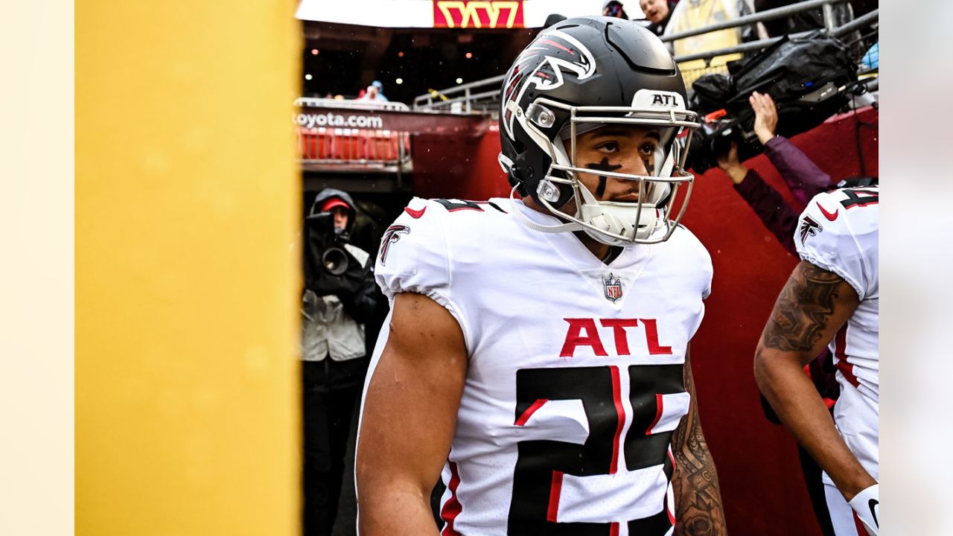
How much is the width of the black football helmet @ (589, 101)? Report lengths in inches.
11.1 in
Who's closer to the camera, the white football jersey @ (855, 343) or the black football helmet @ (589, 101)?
The black football helmet
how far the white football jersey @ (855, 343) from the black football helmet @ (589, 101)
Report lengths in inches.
28.4 in
